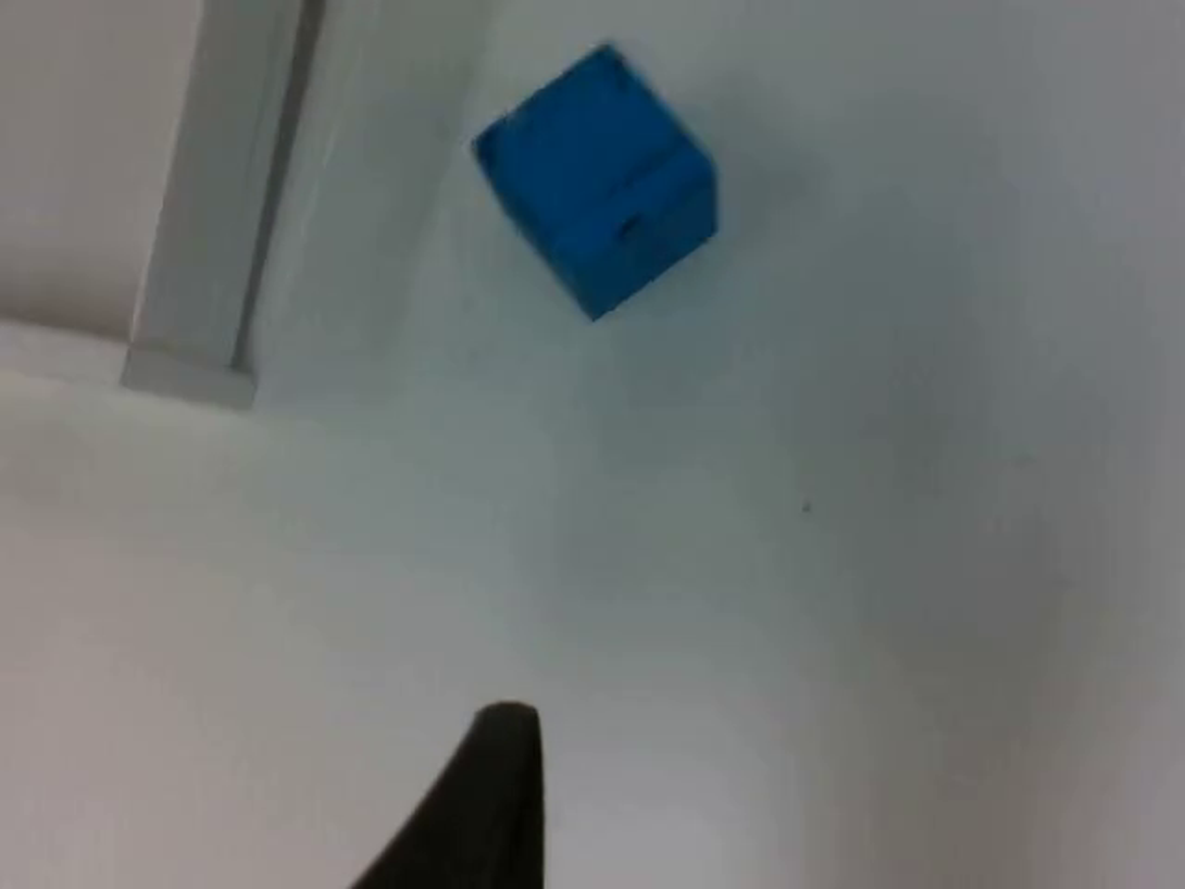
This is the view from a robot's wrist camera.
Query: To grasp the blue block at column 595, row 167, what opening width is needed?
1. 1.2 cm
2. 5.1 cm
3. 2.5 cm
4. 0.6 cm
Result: 2
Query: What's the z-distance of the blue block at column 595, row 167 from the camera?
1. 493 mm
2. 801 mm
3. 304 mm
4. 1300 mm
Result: 3
